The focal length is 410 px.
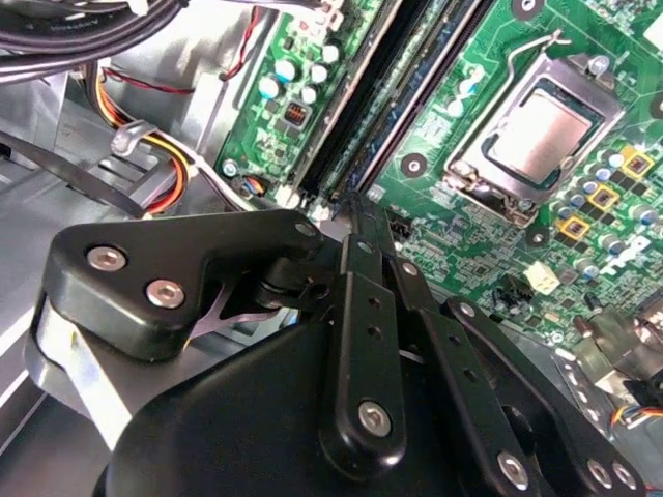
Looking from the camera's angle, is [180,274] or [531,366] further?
[531,366]

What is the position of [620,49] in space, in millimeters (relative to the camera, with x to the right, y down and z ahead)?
(114, -77, 160)

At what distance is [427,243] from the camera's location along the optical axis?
211mm

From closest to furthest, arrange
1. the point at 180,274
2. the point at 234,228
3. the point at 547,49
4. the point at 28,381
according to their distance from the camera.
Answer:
the point at 180,274, the point at 234,228, the point at 28,381, the point at 547,49

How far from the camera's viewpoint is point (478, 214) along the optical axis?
20.1 cm

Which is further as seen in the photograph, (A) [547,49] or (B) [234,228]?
(A) [547,49]

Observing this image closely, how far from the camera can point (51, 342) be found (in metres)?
0.076

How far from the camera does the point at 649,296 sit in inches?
8.71

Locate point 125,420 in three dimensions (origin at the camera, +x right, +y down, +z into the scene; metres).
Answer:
(-0.031, 0.027, 0.063)

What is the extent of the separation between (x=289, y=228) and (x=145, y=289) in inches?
1.88

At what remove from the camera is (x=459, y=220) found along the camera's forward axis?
0.203m

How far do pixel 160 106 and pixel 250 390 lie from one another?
17.0 centimetres

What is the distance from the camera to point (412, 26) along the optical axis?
0.158m

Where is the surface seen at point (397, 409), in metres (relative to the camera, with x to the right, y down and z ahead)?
(0.011, 0.027, 0.067)

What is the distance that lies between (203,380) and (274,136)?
0.140 meters

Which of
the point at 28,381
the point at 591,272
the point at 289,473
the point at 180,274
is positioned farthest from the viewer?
the point at 591,272

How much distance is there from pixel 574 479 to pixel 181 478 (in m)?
0.072

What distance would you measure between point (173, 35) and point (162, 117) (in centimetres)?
3.7

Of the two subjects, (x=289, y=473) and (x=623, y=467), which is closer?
(x=289, y=473)

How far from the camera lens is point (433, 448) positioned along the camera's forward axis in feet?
0.235

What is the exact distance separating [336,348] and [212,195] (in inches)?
6.11

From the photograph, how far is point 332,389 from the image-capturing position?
6.8 centimetres

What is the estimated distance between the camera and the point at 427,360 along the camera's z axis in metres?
0.090
